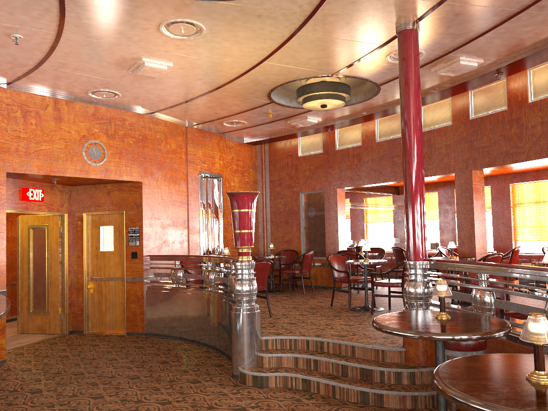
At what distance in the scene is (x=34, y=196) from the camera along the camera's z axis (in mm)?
7111

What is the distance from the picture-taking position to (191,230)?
858 cm

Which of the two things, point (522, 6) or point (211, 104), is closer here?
point (522, 6)

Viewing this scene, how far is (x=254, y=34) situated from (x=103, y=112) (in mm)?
3339

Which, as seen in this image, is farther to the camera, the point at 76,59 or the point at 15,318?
the point at 15,318

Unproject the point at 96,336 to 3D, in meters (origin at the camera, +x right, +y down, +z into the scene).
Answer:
(-2.82, 1.98, 7.54)

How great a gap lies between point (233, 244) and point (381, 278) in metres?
3.21

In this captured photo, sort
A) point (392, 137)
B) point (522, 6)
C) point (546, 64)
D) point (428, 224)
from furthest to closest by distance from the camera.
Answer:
point (428, 224) > point (392, 137) > point (546, 64) > point (522, 6)

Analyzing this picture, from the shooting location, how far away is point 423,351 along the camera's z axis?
4.49 m

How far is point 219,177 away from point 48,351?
14.0 feet

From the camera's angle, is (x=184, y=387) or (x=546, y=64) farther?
(x=546, y=64)

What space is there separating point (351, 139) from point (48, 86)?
554 cm

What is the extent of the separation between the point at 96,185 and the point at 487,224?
791 centimetres

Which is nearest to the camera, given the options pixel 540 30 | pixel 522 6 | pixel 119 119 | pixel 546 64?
pixel 522 6

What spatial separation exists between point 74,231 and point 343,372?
5.33 m

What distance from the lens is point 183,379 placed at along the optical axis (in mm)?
5168

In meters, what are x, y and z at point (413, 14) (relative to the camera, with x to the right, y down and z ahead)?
(1.33, -1.88, 4.53)

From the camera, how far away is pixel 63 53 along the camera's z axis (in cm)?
523

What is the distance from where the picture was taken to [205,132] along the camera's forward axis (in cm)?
895

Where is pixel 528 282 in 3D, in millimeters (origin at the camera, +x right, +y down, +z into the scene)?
(1937, 534, 3612)

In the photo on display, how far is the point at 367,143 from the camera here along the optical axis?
915 cm

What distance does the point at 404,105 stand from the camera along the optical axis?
4703 millimetres

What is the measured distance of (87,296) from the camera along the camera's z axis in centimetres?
788
